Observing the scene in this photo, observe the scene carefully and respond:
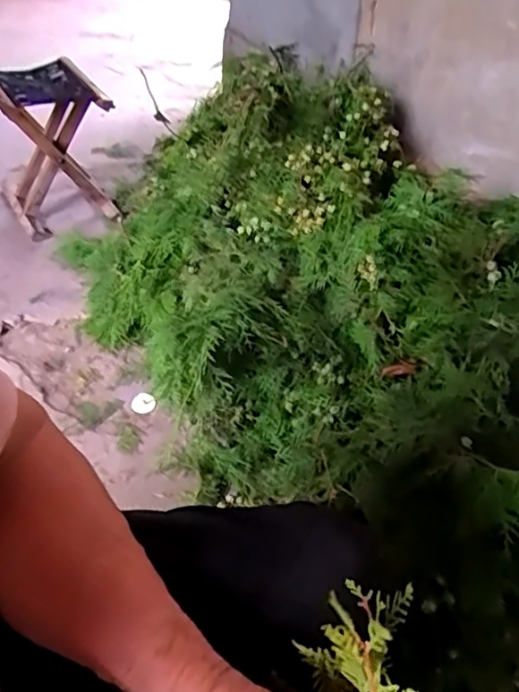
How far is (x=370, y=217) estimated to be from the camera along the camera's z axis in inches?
37.86

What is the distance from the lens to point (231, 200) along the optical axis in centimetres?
116.4

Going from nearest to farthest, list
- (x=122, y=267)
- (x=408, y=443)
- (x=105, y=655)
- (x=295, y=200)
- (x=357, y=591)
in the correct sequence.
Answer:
(x=105, y=655) < (x=357, y=591) < (x=408, y=443) < (x=295, y=200) < (x=122, y=267)

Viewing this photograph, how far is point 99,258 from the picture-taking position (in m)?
1.224

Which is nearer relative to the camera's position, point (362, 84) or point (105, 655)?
point (105, 655)

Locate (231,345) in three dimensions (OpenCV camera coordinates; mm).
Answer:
(-50, -2, 1016)

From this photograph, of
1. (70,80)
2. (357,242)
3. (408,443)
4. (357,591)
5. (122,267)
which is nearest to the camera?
(357,591)

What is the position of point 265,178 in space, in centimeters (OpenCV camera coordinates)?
(1.2, -33.1, 111.2)

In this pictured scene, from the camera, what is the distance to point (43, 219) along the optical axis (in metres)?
1.406

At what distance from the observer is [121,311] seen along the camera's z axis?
46.02 inches

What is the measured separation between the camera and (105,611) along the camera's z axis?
29.9 cm

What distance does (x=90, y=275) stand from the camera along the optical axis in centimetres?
125.0

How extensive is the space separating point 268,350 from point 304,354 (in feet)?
0.216

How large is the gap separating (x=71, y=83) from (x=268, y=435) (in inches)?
38.32

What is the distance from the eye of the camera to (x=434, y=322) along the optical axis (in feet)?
2.664

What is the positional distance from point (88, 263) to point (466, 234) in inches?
30.71

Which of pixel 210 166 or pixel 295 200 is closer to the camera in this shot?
pixel 295 200

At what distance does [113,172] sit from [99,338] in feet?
2.316

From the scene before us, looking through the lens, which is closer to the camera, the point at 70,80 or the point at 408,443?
the point at 408,443

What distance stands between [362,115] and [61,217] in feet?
2.794

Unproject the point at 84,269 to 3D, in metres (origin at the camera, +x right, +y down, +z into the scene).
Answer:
(-0.388, -0.171, 1.262)

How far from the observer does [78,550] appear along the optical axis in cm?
31.0

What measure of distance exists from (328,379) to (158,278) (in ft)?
1.368
